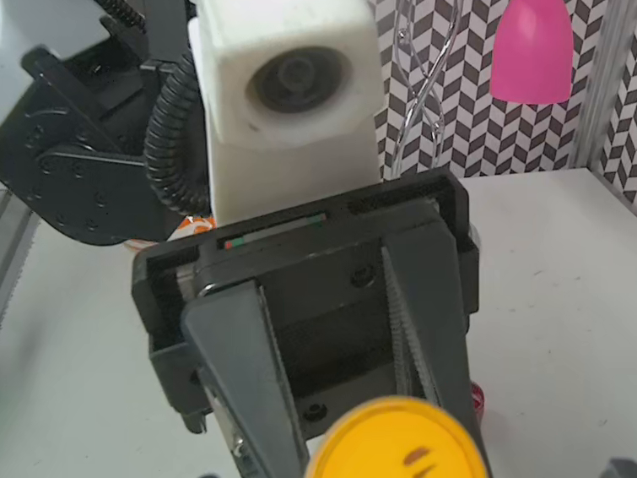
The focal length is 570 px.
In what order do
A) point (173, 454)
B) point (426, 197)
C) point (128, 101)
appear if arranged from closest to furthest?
point (426, 197)
point (128, 101)
point (173, 454)

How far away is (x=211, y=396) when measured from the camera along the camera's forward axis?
15.8cm

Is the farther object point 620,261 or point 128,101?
point 620,261

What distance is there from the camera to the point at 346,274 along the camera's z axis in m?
0.166

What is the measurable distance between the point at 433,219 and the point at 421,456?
7.5 centimetres

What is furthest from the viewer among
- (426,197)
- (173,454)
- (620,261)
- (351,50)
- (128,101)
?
(620,261)

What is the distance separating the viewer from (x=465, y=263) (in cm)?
18.5

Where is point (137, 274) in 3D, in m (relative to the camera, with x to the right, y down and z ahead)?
(-0.051, 0.009, 0.172)

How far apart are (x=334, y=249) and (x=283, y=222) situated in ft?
0.064

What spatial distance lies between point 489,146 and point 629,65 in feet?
0.689

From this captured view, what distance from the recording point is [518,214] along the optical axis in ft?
2.383

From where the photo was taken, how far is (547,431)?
1.531 ft

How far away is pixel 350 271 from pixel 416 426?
64 millimetres

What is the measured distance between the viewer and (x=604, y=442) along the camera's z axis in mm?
462

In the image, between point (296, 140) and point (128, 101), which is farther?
point (128, 101)

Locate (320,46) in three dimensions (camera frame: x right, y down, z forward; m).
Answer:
(0.001, -0.035, 0.109)

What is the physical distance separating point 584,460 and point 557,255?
268 millimetres

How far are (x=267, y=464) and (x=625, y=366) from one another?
50.2 centimetres

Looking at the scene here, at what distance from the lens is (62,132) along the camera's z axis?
23.1cm

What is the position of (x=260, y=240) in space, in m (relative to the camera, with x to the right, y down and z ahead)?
(-0.015, 0.000, 0.167)

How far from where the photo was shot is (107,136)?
23.0 centimetres

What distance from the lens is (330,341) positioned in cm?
18.3
